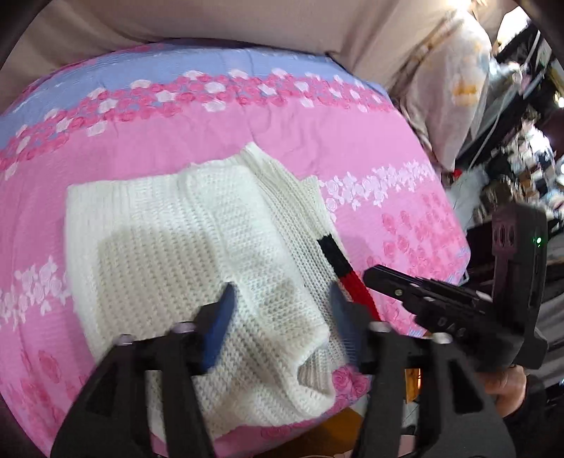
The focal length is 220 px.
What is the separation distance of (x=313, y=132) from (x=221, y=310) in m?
0.341

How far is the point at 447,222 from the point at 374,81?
498 millimetres

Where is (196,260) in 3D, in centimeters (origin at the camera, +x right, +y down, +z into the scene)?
(-6.5, 2.4, 15.7)

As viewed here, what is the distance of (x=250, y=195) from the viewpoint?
0.646 ft

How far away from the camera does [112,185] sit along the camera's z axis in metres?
0.155

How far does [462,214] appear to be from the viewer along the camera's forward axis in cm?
142.0

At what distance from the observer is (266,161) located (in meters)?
0.236

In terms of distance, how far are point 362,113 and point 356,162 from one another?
200mm

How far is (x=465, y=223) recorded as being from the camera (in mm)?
1407

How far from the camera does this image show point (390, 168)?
40.7 centimetres

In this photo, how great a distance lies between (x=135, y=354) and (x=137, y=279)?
93mm

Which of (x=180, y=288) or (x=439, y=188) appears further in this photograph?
(x=439, y=188)

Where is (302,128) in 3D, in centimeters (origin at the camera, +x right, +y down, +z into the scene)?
(3.7, -17.6, 34.2)

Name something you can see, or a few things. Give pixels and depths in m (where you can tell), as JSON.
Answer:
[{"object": "floral pillow", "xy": [451, 88]}, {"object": "small white knit sweater", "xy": [198, 233], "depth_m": 0.165}, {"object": "pink flowered bedspread", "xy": [317, 133], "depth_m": 0.353}]

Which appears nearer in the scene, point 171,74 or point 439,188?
point 171,74

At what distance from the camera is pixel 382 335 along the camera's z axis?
7.2cm

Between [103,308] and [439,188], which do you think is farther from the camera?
[439,188]

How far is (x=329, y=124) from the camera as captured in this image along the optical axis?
0.379 m
